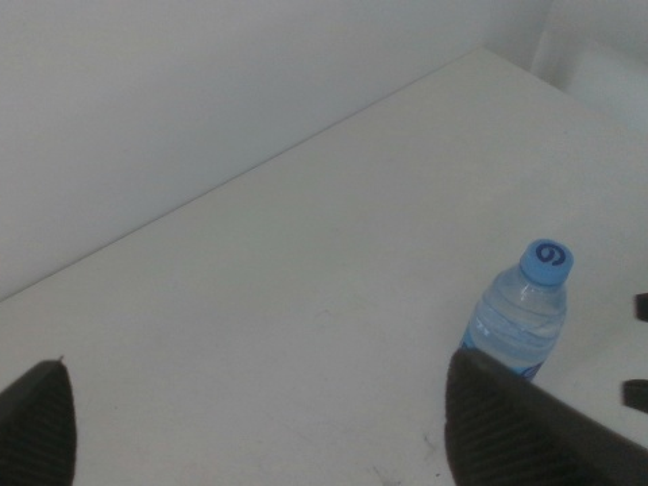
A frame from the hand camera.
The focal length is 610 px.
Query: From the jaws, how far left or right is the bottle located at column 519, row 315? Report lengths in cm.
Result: Right by 20.3cm
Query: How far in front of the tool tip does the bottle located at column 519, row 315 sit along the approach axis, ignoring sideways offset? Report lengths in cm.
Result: Roughly 29.8cm
